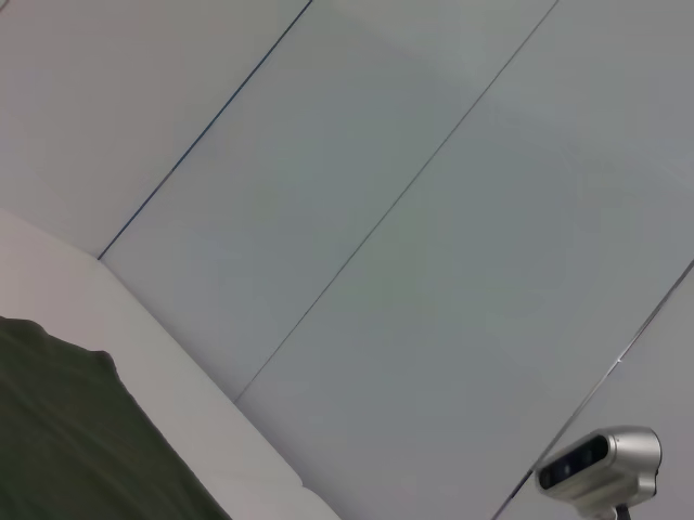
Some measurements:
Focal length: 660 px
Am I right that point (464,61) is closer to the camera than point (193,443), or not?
Nope
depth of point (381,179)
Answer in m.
1.058 m
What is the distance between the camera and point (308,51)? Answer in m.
1.189 m
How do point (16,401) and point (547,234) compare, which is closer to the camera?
Point (16,401)
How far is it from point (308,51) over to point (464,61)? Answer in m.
0.287 m
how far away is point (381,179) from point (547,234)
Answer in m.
0.274 m
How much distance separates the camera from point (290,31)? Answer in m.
1.213 m
